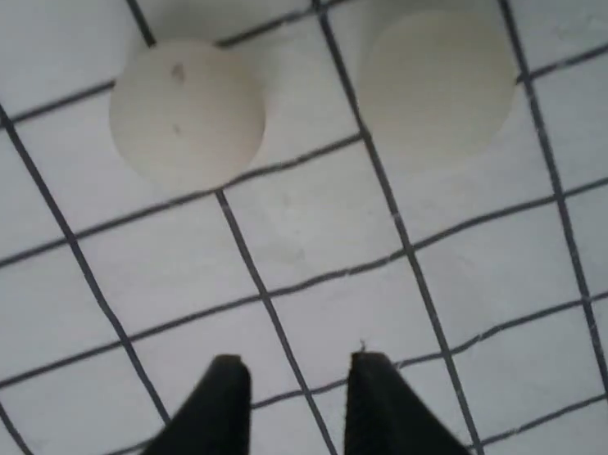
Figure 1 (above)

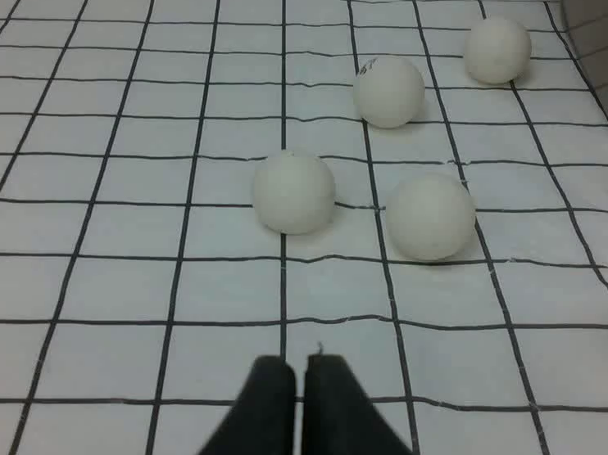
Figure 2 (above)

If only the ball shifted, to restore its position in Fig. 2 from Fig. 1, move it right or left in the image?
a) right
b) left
a
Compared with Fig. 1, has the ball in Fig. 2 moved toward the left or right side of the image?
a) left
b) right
b
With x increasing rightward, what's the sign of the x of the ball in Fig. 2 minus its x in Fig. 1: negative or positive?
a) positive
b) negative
a
